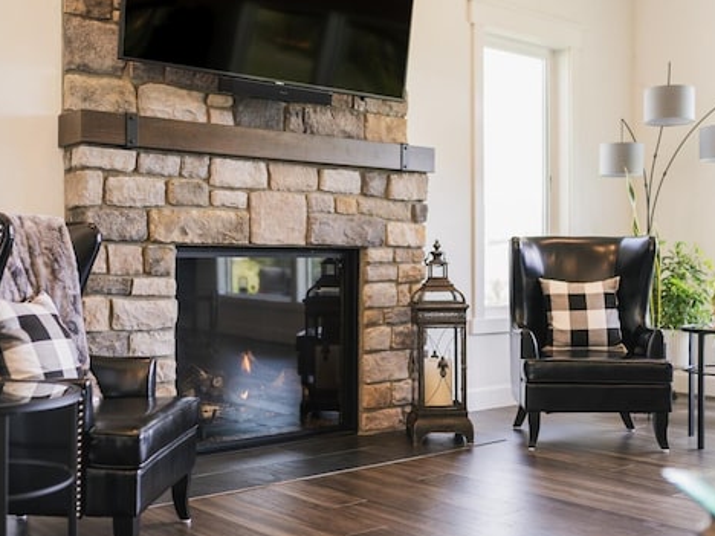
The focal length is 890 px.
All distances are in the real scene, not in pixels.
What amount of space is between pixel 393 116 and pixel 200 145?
1.25 m

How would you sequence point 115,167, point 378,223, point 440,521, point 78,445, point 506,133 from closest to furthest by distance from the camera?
point 78,445 → point 440,521 → point 115,167 → point 378,223 → point 506,133

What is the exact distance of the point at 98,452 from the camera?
245cm

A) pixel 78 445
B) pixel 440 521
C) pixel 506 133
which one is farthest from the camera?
pixel 506 133

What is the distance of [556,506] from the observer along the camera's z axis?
3.22 m

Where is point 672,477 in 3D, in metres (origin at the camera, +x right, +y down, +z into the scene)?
(0.59, 0.39, 1.67)

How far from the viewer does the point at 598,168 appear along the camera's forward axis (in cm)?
605

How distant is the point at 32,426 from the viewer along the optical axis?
2.43 meters

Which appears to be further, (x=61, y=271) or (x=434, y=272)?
(x=434, y=272)

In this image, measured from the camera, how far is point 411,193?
15.6 ft

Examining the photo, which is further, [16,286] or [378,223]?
[378,223]

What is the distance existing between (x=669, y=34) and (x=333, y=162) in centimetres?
309

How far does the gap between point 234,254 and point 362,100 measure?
1083 mm

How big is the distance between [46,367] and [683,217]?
15.3ft

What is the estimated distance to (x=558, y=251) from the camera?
4.79 m

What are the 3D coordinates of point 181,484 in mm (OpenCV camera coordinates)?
(-593, 729, 2978)

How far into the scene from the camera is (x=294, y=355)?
14.4 feet

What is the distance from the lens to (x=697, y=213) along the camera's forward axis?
6.02 m

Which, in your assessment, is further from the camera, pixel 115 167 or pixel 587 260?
pixel 587 260

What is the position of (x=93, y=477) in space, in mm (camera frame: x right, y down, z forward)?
(-730, 580, 2450)

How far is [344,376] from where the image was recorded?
178 inches

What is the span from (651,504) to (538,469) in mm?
609

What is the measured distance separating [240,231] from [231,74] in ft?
2.29
